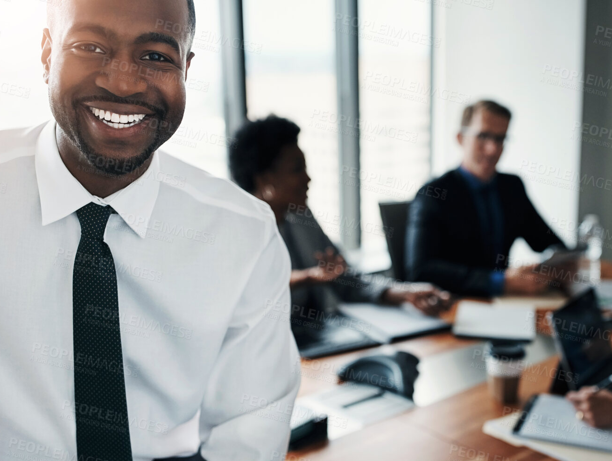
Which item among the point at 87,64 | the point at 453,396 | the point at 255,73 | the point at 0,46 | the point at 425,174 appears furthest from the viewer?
the point at 425,174

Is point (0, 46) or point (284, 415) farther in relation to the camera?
point (0, 46)

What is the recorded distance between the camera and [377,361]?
1631 mm

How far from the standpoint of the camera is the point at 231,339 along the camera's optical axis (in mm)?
1230

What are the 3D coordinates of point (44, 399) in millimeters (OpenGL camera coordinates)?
(-436, -283, -1105)

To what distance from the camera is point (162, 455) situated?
121cm

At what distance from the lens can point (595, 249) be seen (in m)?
2.69

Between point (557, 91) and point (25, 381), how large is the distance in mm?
3355

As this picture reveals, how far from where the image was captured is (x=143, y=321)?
117 cm

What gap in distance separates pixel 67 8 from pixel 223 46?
91.5 inches

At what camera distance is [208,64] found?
3.29 m

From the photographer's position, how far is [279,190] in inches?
93.0

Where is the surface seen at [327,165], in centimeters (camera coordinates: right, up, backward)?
(12, 38, -392)

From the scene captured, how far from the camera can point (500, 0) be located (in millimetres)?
3844

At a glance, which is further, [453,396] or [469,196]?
[469,196]

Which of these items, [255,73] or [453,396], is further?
[255,73]

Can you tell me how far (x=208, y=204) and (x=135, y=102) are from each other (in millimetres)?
257

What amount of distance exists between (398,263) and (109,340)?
192 cm

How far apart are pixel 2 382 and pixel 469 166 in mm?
2274

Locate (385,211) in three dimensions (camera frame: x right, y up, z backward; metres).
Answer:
(0.34, 0.08, -2.82)

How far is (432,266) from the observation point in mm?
2671

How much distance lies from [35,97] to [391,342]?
1.87 m

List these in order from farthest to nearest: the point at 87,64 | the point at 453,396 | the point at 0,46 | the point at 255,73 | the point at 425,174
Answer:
the point at 425,174
the point at 255,73
the point at 0,46
the point at 453,396
the point at 87,64
